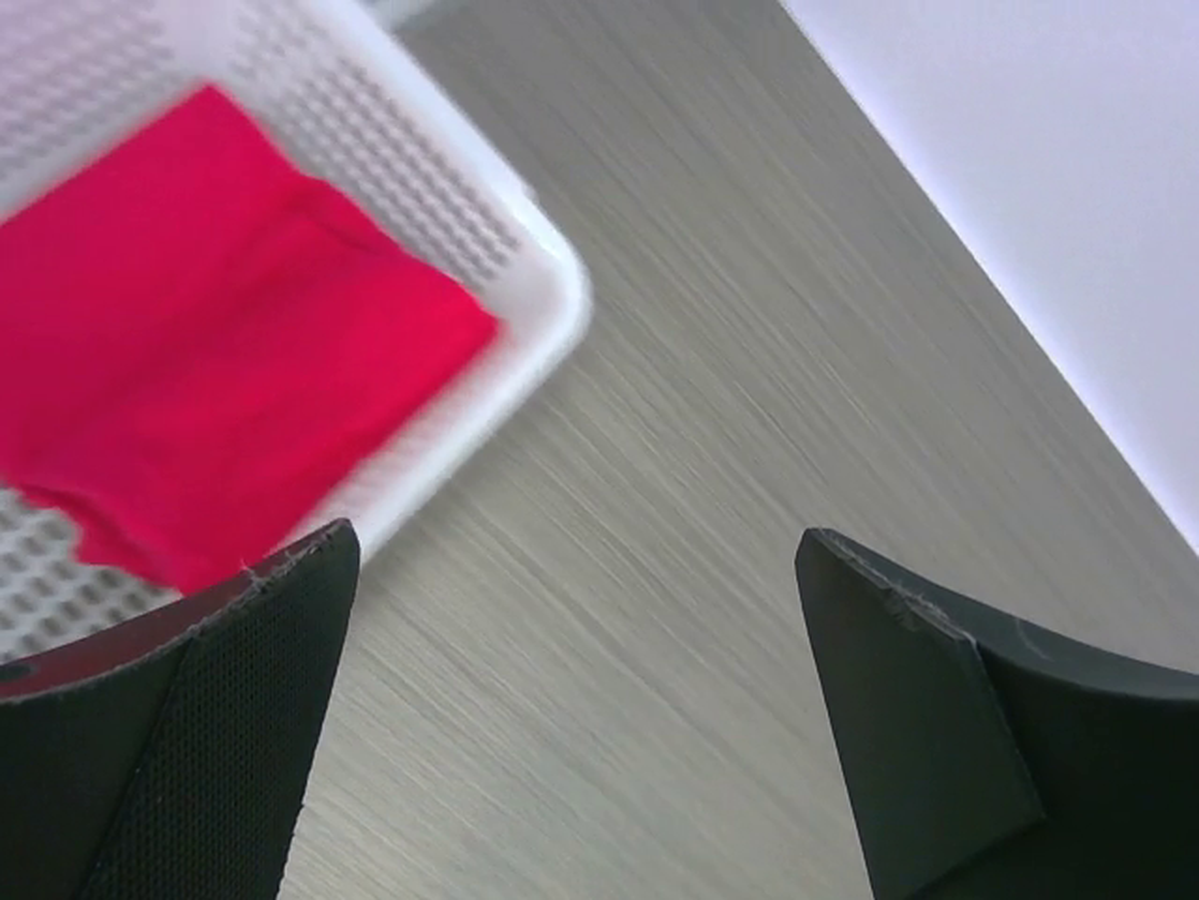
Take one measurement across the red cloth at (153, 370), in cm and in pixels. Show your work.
Real size ≈ 19.3 cm
Opposite edges: (26, 492), (337, 195)
Size in the image = √((337 − 26)² + (492 − 195)²) = 430 px
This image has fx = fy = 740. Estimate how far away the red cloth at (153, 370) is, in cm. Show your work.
Depth = focal length × real size ÷ size in the image = 740 × 19.3 ÷ 430 = 33.2 cm
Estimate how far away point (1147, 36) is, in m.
0.47
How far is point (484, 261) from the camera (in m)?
0.37
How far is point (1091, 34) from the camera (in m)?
0.49
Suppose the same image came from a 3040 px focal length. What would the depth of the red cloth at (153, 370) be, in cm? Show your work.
Depth = focal length × real size ÷ size in the image = 3040 × 19.3 ÷ 430 = 136.4 cm
